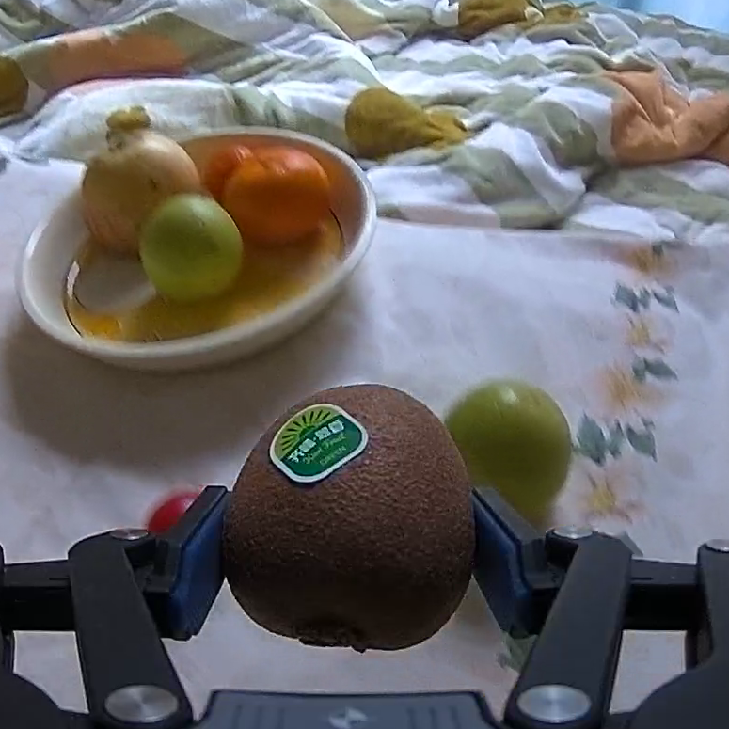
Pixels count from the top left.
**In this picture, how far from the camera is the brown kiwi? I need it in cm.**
Around 11.2 cm.

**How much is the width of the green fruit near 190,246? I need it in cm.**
Somewhere near 5.4 cm.

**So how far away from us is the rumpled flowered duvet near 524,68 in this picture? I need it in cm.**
Roughly 92.8 cm from the viewpoint.

